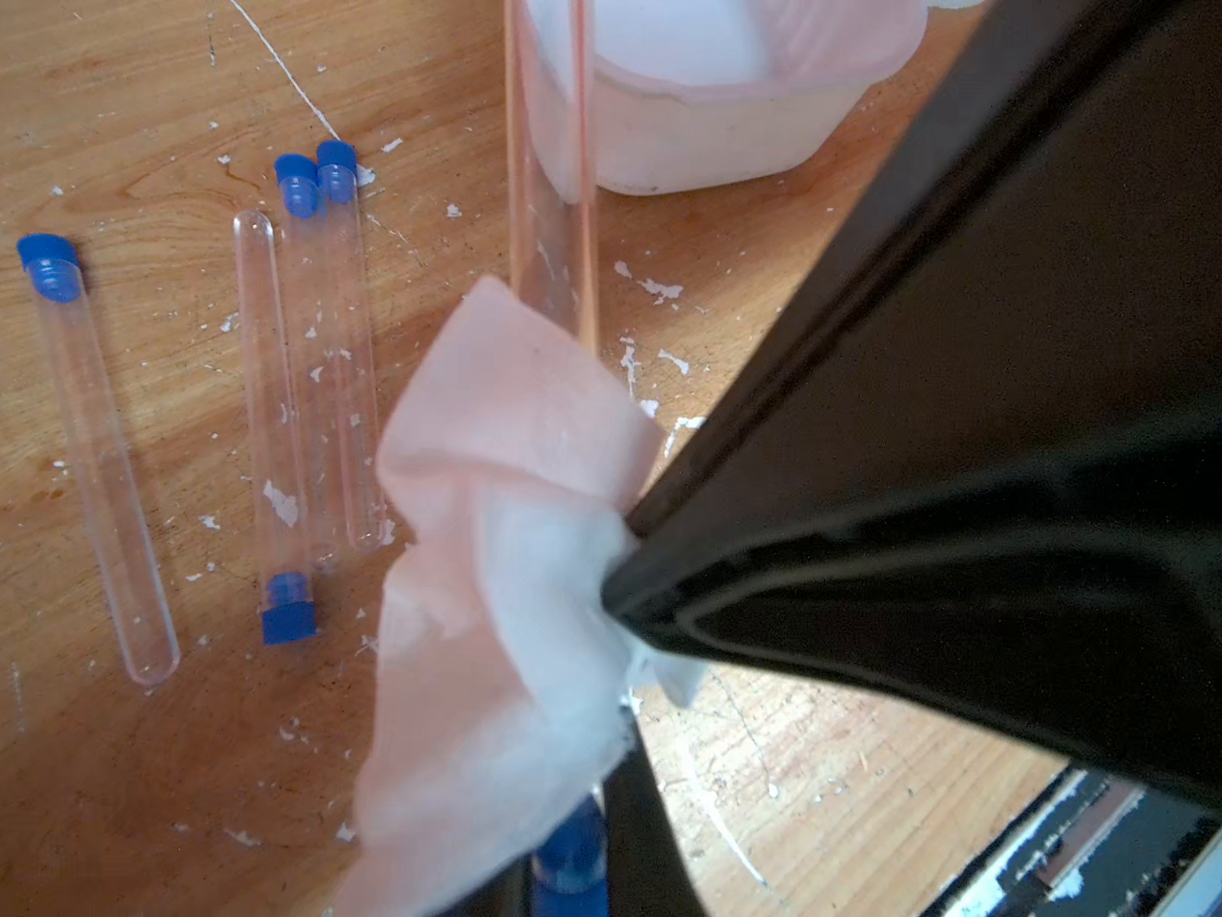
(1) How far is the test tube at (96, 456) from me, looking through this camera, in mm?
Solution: About 186mm.
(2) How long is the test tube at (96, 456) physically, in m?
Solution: About 0.162m.
